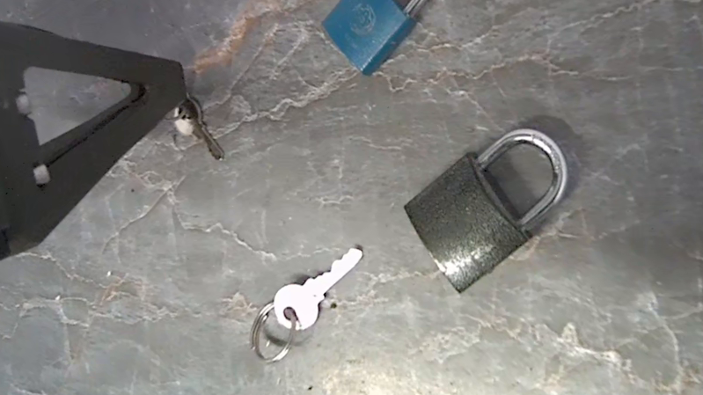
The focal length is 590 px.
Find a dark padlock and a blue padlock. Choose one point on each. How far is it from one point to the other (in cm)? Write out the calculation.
Dark padlock: pixel (463, 220), depth ≈ 18.3 cm
Blue padlock: pixel (369, 22), depth ≈ 20.1 cm
Offset across the image ≈ 6.8 cm
Depth offset = 20.1 − 18.3 = 1.8 cm
Distance = √(offset across the image² + depth offset²) = √(6.8² + 1.8²) = 7.0 cm
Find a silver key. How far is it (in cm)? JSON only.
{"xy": [299, 301], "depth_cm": 21.6}
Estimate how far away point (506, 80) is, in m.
0.193
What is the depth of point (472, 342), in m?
0.193
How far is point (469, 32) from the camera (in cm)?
19.8
